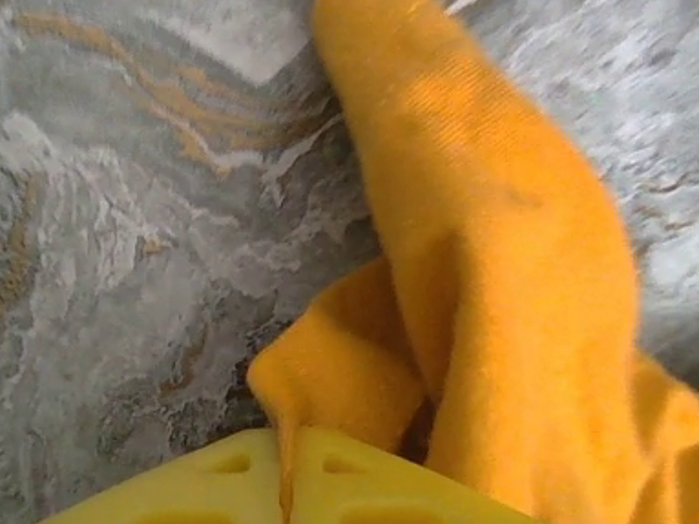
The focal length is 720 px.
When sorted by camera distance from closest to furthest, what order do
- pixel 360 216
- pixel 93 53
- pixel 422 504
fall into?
pixel 422 504 → pixel 93 53 → pixel 360 216

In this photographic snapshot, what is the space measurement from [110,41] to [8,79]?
15mm

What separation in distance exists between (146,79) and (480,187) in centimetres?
5.1

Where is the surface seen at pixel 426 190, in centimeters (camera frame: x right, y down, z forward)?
(1.1, -1.0, 10.5)

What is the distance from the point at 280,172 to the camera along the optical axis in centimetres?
11.2

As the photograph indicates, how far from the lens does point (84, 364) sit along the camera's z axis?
3.81 inches

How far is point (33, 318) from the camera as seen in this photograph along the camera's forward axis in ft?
0.304

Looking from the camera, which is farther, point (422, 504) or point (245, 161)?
point (245, 161)

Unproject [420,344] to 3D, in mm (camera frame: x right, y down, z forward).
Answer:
(10, 12, 108)

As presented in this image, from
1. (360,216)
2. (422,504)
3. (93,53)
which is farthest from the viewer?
(360,216)

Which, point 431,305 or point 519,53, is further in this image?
point 519,53

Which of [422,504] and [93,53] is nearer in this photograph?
[422,504]

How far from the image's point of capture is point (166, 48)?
10.1 cm

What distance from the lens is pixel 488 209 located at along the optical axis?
10.6 centimetres

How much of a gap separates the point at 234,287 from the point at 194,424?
2.1cm

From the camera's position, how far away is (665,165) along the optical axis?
0.162m

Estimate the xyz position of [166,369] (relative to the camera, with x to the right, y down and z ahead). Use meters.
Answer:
(-0.027, 0.016, 0.103)

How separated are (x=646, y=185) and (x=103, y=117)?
11.6 centimetres

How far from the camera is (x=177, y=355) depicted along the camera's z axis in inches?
4.09

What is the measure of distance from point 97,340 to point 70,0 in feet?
0.155

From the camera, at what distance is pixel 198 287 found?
105mm

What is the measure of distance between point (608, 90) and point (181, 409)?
0.353 ft

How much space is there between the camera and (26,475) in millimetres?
93
